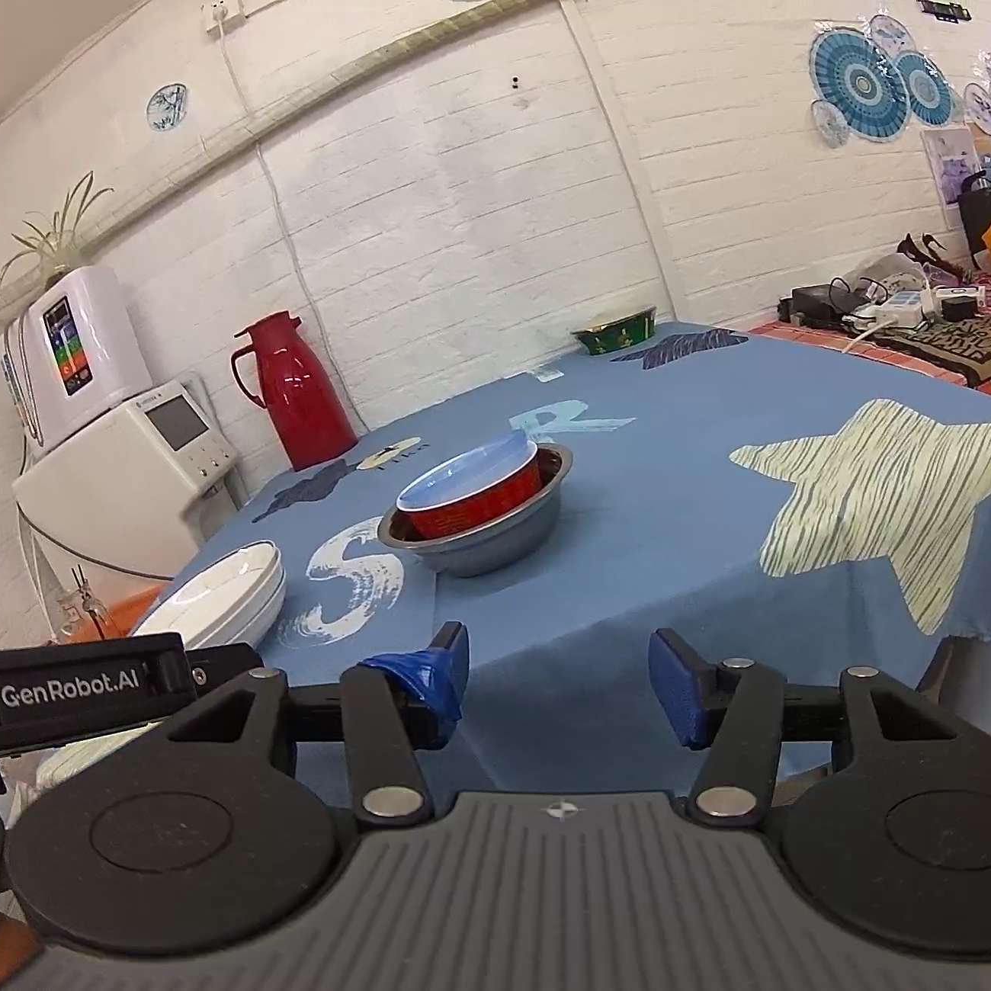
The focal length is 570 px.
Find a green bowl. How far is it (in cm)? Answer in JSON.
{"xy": [626, 331], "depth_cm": 95.0}
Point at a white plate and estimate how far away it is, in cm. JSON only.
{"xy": [215, 590], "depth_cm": 44.4}
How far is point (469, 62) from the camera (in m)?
0.870
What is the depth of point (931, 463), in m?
0.297
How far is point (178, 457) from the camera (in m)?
0.833
